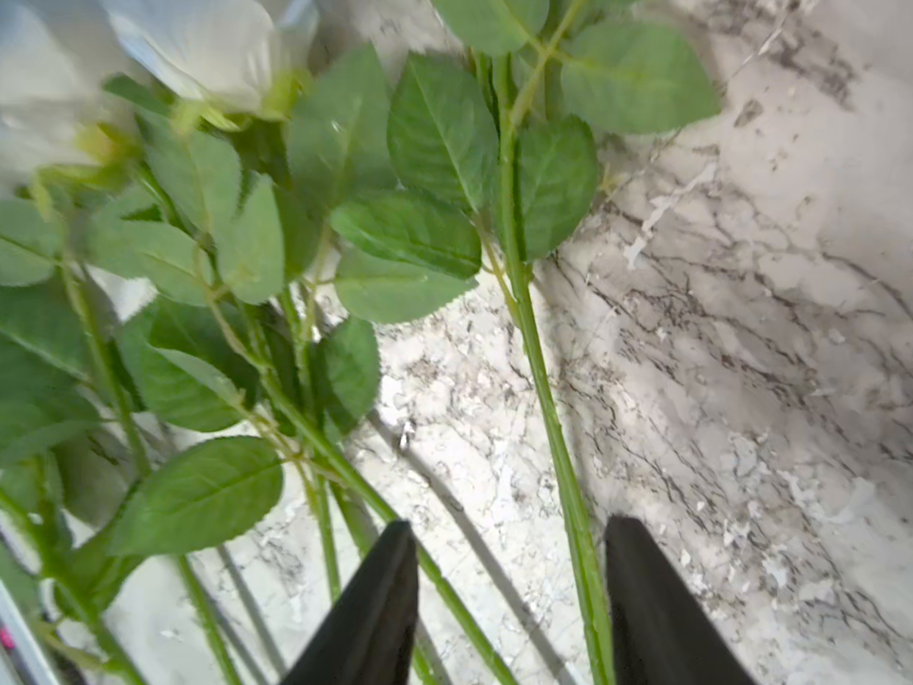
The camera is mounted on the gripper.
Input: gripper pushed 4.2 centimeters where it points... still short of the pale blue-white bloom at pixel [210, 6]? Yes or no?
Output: yes
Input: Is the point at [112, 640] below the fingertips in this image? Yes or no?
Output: Yes.
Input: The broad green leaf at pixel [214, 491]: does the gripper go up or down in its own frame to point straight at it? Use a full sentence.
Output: In the end effector's frame, the vertical direction toward the broad green leaf at pixel [214, 491] is down.
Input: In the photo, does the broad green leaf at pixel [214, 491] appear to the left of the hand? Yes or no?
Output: yes
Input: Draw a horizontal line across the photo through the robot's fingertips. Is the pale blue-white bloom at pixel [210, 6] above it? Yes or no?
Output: Yes.
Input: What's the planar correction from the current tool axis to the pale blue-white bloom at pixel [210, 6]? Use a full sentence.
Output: Before approaching the pale blue-white bloom at pixel [210, 6], the arm must first move 8.9 centimeters to the left and 8.8 centimeters up.
